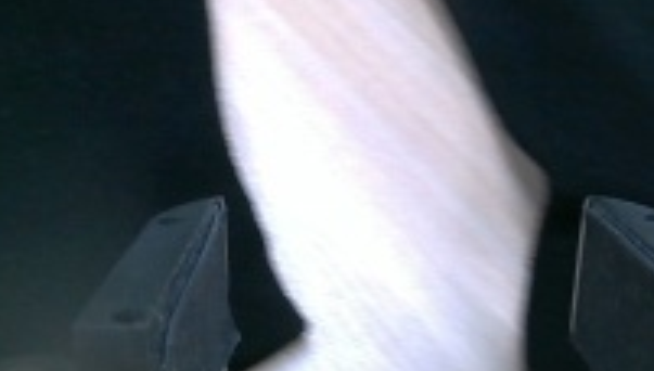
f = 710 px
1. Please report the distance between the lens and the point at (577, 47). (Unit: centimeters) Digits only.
15.8
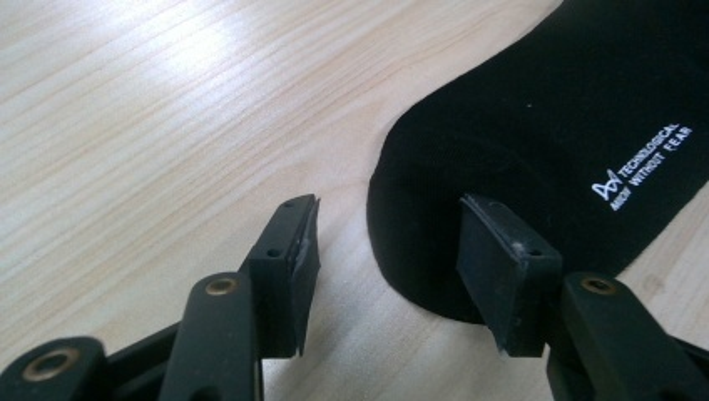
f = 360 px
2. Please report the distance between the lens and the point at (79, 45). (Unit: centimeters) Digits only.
15.8
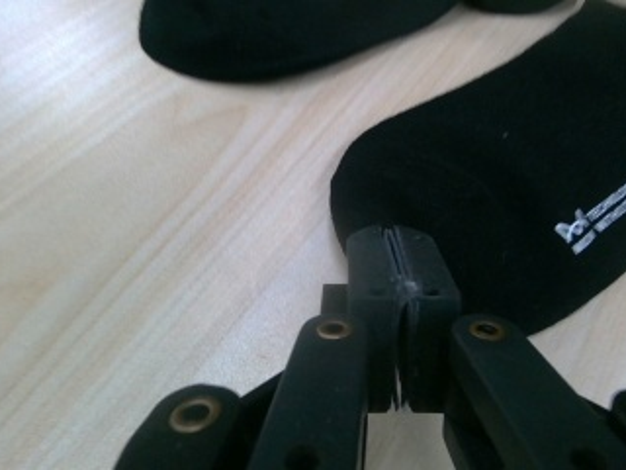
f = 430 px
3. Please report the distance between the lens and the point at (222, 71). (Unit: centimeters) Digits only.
15.7
